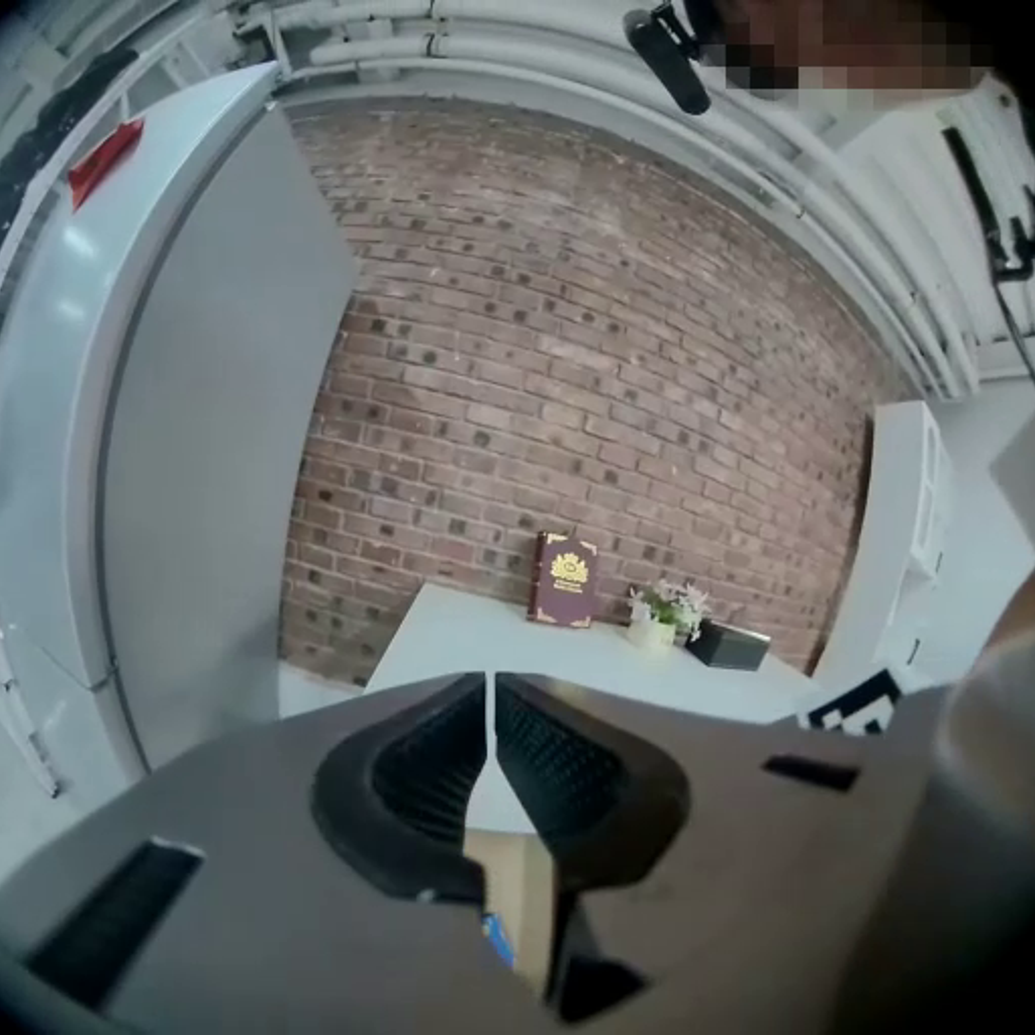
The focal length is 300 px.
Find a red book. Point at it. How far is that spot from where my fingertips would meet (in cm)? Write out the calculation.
Where the fingertips would meet: at (502, 657), depth ≈ 11.0 cm
Red book: at (565, 577), depth ≈ 72.4 cm
Ahead = object depth - fingertip depth = 72.4 - 11.0 = 61.4 cm
Right of the fingertips ≈ 19.6 cm
Down from the fingertips ≈ 9.4 cm
Total distance = √(ahead² + right² + down²) = √(61.4² + 19.6² + 9.4²) = 65.1 cm
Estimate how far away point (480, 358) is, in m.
0.740
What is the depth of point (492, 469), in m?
0.774
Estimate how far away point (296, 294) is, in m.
0.451
